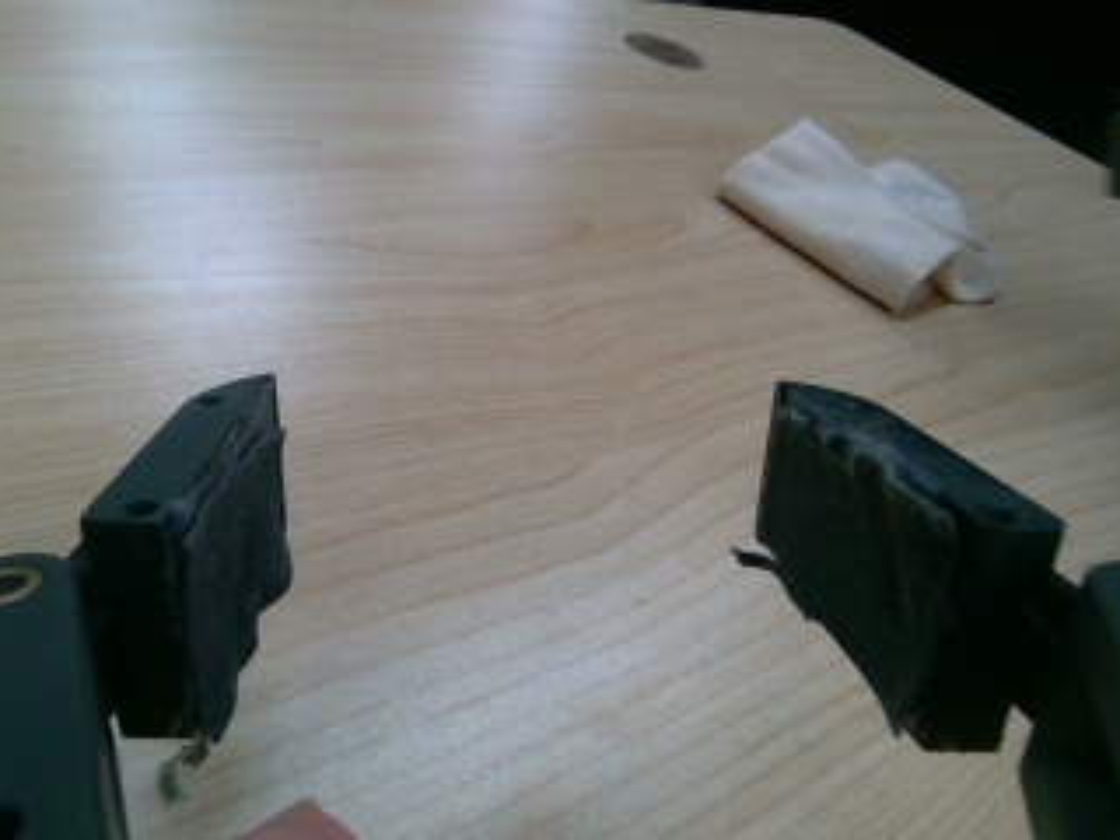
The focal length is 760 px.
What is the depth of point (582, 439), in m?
0.182
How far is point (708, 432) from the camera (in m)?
0.194
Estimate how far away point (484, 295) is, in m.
0.214
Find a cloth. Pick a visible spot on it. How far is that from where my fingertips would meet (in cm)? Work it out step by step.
Where the fingertips would meet: at (513, 470), depth ≈ 11.4 cm
Cloth: at (873, 218), depth ≈ 27.0 cm
Ahead = object depth - fingertip depth = 27.0 - 11.4 = 15.6 cm
Right of the fingertips ≈ 14.2 cm
Down from the fingertips ≈ -8.0 cm
Distance = √(ahead² + right² + down²) = √(15.6² + 14.2² + (-8.0)²) = 22.6 cm
